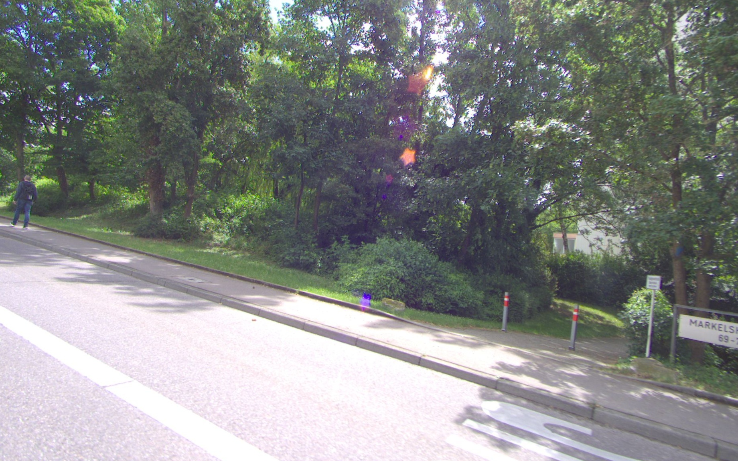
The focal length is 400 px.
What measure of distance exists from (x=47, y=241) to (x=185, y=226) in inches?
231

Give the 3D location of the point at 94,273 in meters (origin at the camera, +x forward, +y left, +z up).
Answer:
(8.59, 5.93, -0.90)

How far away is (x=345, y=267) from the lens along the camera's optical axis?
1319 cm

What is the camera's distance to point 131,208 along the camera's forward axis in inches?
975

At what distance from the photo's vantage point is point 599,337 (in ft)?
48.0

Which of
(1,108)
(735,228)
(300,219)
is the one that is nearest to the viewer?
(735,228)

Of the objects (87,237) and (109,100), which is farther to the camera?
(109,100)

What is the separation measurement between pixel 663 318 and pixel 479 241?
21.0 feet

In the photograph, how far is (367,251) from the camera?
1440 centimetres

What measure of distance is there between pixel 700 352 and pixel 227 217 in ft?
61.0

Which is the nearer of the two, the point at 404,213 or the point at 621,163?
the point at 621,163

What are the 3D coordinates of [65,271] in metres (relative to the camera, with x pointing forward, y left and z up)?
(8.20, 6.28, -0.83)

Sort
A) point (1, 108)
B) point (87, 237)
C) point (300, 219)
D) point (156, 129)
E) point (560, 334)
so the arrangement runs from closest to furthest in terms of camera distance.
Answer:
point (560, 334)
point (87, 237)
point (156, 129)
point (300, 219)
point (1, 108)

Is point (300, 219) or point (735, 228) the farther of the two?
point (300, 219)

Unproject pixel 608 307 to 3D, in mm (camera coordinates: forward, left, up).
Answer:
(23110, -14063, -4351)

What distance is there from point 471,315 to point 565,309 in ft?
37.9

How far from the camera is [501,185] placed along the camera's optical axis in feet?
38.3

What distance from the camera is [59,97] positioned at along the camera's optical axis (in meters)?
24.1

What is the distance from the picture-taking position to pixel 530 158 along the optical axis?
7230 mm

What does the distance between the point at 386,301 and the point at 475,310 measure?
4.27 meters

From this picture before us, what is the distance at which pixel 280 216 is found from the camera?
68.5 ft

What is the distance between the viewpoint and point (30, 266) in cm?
831

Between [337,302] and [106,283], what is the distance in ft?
14.9
